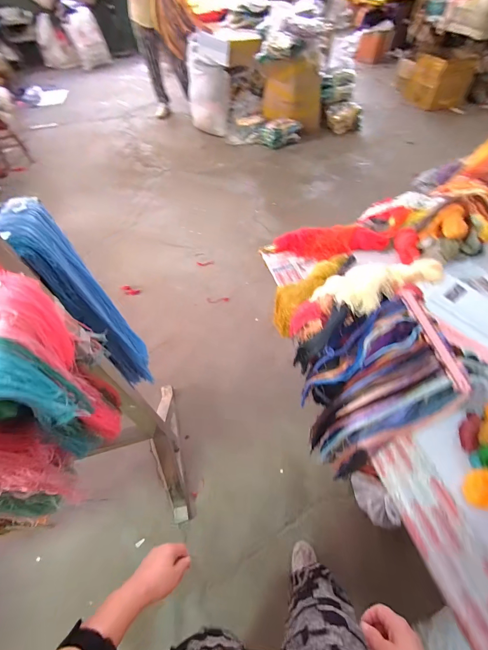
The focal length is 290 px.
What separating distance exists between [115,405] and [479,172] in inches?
58.91

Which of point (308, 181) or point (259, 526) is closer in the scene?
point (259, 526)

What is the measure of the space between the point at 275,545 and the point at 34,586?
2.825 ft

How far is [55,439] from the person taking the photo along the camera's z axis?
1.984 feet

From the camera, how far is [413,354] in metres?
0.711

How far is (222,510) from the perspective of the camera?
1.118 meters

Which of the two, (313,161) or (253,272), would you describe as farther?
(313,161)

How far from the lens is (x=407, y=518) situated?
1.970ft

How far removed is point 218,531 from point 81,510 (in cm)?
54.1

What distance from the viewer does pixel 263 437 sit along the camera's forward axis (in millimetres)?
1228

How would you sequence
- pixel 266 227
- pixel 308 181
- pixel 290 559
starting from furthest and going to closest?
pixel 308 181 > pixel 266 227 > pixel 290 559

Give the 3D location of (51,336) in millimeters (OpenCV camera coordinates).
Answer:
(-310, 19, 478)

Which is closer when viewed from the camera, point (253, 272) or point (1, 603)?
point (1, 603)

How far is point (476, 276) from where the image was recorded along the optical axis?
93.7 centimetres

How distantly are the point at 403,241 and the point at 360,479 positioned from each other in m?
0.869

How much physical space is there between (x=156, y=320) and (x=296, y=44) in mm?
2198

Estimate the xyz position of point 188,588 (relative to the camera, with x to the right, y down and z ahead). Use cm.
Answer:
(-18.9, 90.9, 98.1)

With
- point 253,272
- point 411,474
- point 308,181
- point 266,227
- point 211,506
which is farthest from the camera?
point 308,181

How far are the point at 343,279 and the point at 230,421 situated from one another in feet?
2.558

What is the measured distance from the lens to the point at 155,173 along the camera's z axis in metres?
2.379

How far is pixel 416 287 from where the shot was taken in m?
0.906

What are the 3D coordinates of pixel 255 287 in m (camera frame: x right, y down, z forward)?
(0.075, -0.233, 1.825)

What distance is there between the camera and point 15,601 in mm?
1005
